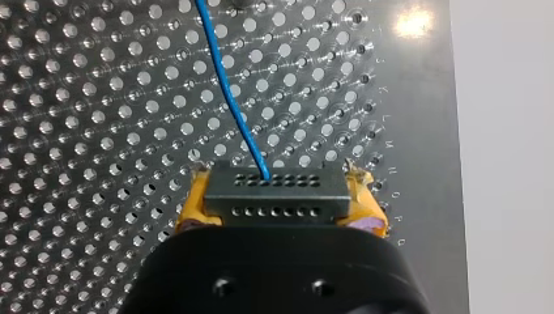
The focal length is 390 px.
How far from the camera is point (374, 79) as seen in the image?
0.300 meters

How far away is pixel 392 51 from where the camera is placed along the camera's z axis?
11.57 inches

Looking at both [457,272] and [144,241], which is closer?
[144,241]

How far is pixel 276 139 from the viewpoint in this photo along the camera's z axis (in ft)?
1.036

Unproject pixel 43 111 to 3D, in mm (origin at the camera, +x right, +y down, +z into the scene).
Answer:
(-170, -41, 286)

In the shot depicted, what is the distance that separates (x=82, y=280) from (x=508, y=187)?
0.367 meters

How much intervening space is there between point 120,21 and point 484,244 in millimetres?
347

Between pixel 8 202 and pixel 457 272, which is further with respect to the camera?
pixel 457 272

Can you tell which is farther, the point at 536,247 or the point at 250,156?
the point at 536,247

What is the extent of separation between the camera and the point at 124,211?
0.309 meters

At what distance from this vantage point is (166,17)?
0.934 feet

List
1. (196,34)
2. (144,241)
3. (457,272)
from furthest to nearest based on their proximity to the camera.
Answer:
1. (457,272)
2. (144,241)
3. (196,34)

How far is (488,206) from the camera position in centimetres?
34.3

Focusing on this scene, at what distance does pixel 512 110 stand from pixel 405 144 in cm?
9.2

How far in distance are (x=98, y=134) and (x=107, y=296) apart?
0.137 meters

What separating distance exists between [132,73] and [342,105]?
0.517 ft

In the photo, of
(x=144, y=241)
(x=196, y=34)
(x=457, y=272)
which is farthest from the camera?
(x=457, y=272)

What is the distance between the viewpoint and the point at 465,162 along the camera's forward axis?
0.330m

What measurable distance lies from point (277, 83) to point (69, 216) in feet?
0.634

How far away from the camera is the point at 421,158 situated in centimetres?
31.8

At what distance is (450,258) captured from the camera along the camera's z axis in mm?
345

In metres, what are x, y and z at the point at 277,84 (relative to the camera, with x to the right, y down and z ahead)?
(-0.001, -0.064, 0.303)

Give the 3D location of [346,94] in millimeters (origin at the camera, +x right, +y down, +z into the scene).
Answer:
(53, -56, 304)
